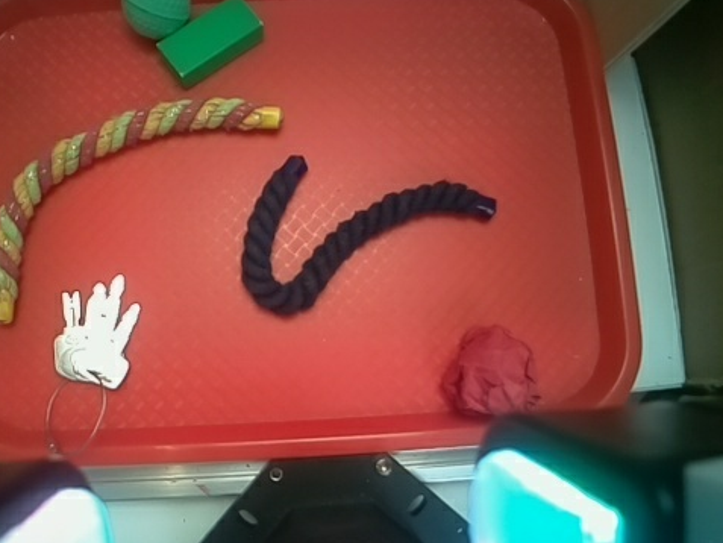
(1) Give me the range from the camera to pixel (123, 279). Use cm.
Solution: 28.7 cm
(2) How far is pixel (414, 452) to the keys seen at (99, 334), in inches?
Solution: 7.9 in
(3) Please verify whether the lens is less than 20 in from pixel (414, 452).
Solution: yes
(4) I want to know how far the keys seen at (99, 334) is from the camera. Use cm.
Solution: 27.8 cm
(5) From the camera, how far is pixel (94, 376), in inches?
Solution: 10.7 in
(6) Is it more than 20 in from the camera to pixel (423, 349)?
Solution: no
